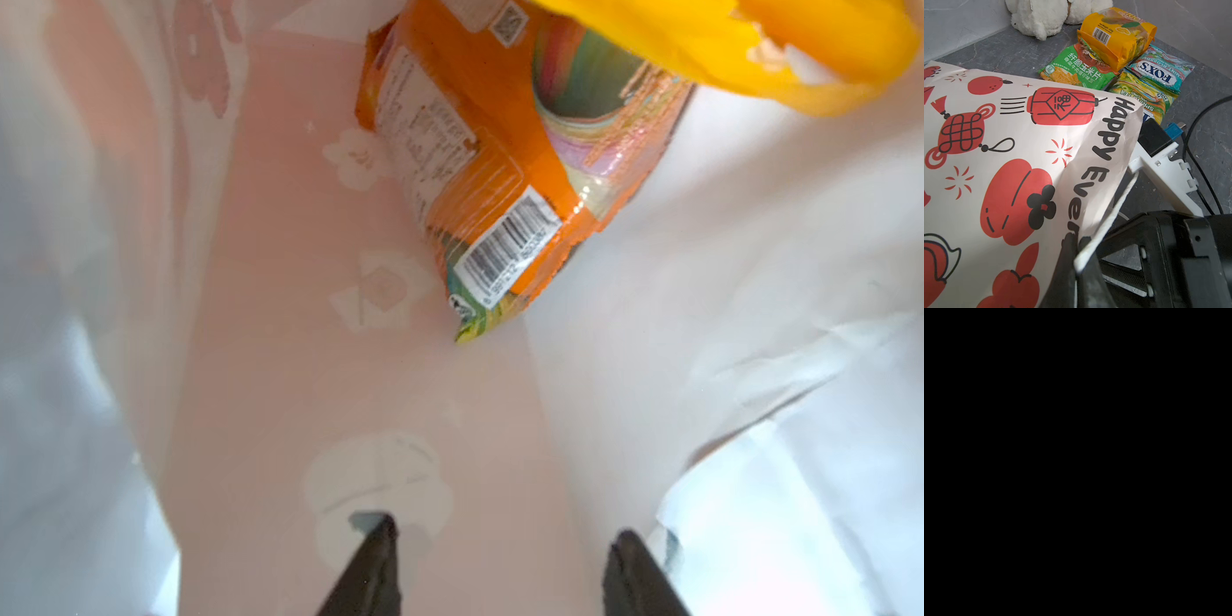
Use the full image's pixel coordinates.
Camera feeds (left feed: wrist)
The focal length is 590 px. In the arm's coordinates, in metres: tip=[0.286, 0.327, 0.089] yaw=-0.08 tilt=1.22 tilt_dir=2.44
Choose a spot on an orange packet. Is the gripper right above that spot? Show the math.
Orange packet: pixel (498, 154)
Spot straight below the gripper: (832, 487)
Error right in the image ~ -0.085 m
Error up in the image ~ 0.082 m
Image right, in the arm's axes = (cos(yaw), sin(yaw)) = (cos(-0.08), sin(-0.08)) = (0.997, -0.080)
Image up, in the arm's axes = (-sin(yaw), cos(yaw)) = (0.080, 0.997)
Move = error right * image right + error up * image up = -0.085 * (0.997, -0.080) + 0.082 * (0.080, 0.997) = (-0.078, 0.089) m
Goal = tip + move = (0.286, 0.327) + (-0.078, 0.089) = (0.208, 0.416) m
Distance to move = sqrt((-0.078)**2 + 0.089**2) = 0.118 m
Lined up (within 0.02 m)? 0.118 >= 0.02, so no
